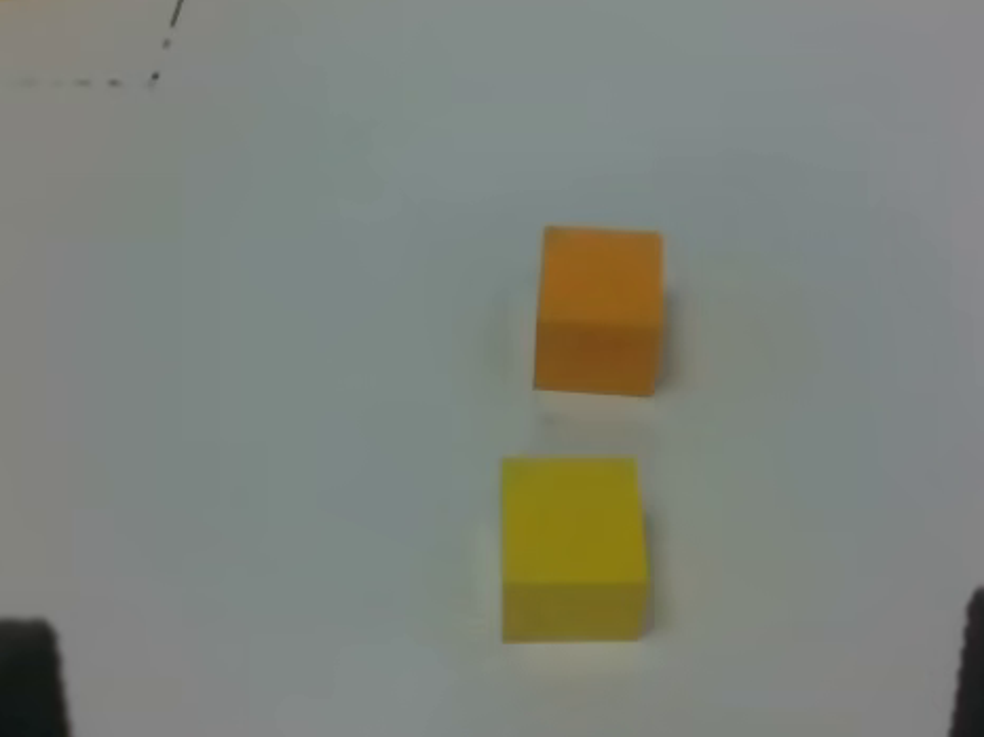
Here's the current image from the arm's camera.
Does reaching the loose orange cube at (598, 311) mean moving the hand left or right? Right
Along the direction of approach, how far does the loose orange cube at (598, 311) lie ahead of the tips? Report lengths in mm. 277 mm
